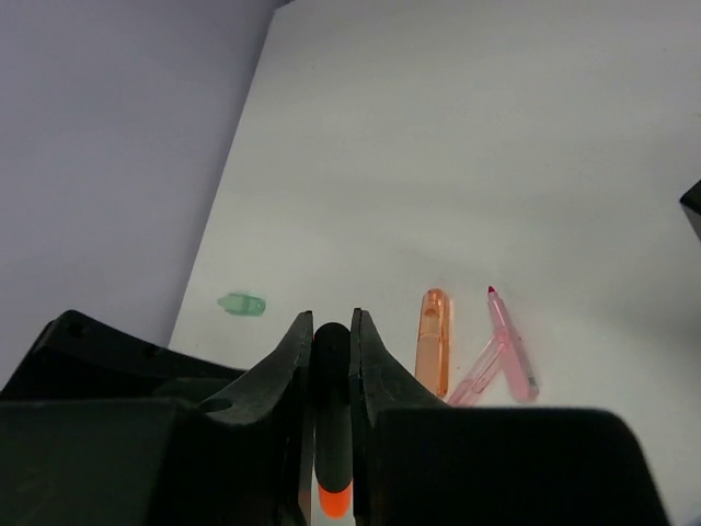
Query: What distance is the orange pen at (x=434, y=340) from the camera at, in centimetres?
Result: Around 33.8 cm
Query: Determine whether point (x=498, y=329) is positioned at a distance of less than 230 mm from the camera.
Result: No
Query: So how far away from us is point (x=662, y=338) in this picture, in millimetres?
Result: Around 242 mm
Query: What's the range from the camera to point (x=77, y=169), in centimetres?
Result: Around 60.3 cm
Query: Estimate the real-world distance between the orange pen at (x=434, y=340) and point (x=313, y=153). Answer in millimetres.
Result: Around 304 mm
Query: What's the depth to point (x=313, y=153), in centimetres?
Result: Around 54.0 cm
